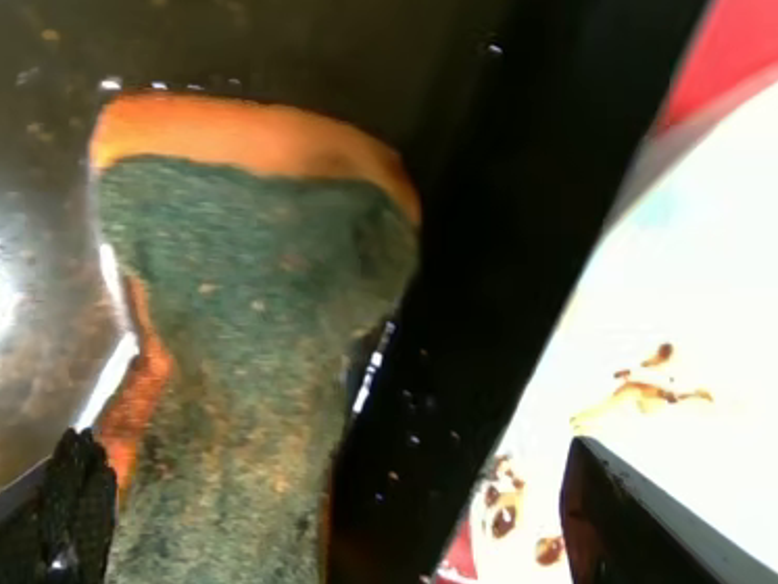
Compute the x-y correction (tool frame, no approach) needed to point the gripper at the orange-and-green sponge at (253, 318). [mm] Roughly is fine. Reply in plain English.

11 mm to the left and 17 mm up to line up with the orange-and-green sponge at (253, 318).

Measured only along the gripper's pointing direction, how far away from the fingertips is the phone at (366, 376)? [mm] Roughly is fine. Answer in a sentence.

I can't answer that: there isn't a phone in the photo.

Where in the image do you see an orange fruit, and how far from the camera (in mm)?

I can't spot any orange fruit.

